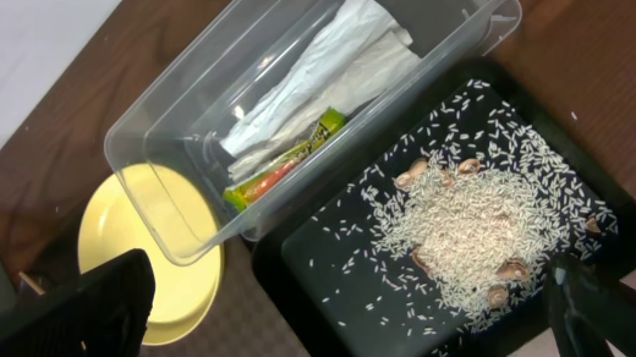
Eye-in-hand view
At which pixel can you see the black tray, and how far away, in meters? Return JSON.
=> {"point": [324, 279], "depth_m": 0.369}
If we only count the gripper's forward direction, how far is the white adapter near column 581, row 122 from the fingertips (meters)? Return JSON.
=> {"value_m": null}
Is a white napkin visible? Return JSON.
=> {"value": true}
